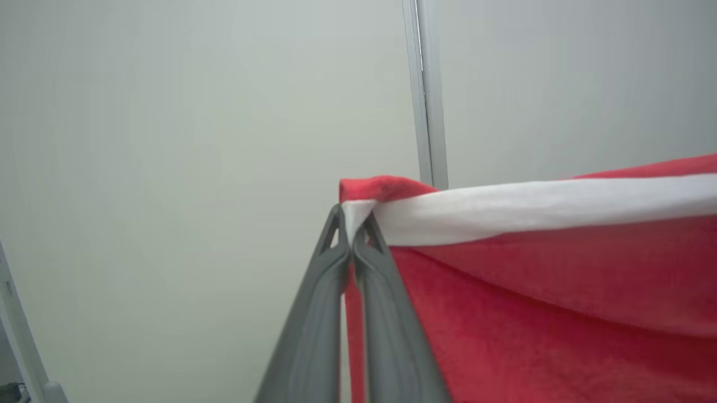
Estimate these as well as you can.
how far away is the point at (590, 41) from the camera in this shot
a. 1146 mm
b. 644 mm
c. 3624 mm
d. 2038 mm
b.
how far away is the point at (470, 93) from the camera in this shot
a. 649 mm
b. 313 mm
a.
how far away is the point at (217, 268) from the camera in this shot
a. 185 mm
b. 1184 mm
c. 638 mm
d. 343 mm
c.
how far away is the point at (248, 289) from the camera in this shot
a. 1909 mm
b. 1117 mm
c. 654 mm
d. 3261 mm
c.
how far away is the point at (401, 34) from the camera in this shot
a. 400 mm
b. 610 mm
b.
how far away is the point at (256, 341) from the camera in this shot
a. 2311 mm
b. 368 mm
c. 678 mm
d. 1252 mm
c.
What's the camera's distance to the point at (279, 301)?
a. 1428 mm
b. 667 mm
b.
